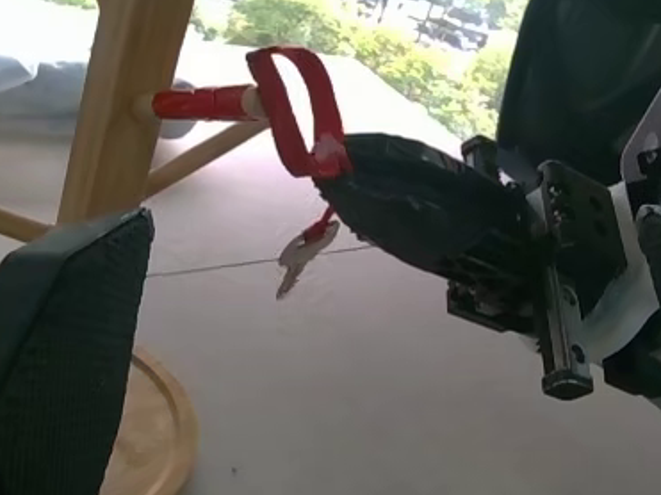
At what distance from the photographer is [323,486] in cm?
34.0

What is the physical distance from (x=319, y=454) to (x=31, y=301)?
30.5 centimetres

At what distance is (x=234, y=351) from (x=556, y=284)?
223mm

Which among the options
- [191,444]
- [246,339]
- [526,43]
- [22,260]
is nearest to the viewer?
[22,260]

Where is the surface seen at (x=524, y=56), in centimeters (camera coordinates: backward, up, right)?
(-107.4, 29.9, 30.2)

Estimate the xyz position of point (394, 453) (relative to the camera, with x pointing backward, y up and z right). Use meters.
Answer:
(-0.375, -0.107, 0.034)

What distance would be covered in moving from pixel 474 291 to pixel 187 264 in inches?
10.00

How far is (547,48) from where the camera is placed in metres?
1.064

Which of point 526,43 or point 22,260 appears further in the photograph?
point 526,43

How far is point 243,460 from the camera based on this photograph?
337mm

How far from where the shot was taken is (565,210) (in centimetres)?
22.9

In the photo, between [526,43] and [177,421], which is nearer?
[177,421]

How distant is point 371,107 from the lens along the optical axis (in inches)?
32.90

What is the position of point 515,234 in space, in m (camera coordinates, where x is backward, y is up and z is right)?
(-0.230, 0.005, 0.060)

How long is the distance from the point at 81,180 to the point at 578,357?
168mm

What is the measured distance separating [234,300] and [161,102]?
0.785 feet

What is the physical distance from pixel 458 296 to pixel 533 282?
31 mm

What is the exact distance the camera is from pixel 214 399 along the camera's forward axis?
36.2cm

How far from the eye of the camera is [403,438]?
0.387m

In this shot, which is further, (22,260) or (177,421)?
(177,421)

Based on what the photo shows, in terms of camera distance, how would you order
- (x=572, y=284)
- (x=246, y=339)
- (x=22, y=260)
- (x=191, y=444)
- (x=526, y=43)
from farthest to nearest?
1. (x=526, y=43)
2. (x=246, y=339)
3. (x=191, y=444)
4. (x=572, y=284)
5. (x=22, y=260)

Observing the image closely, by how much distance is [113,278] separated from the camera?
87 millimetres

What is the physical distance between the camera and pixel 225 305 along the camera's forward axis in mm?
434
